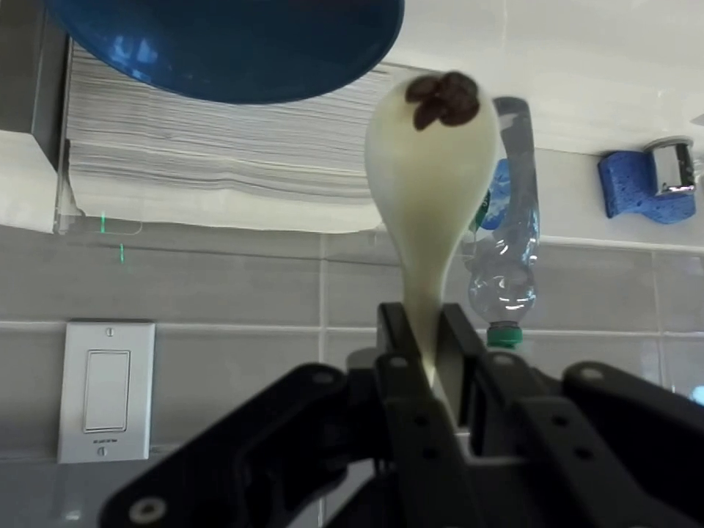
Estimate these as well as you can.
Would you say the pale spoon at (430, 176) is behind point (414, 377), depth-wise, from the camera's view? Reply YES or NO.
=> YES
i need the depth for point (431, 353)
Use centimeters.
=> 16.1 cm
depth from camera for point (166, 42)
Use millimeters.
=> 320 mm
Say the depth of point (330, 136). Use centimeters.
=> 40.3 cm
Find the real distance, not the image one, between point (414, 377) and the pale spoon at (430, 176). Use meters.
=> 0.065 m
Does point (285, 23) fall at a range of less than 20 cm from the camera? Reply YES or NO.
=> NO
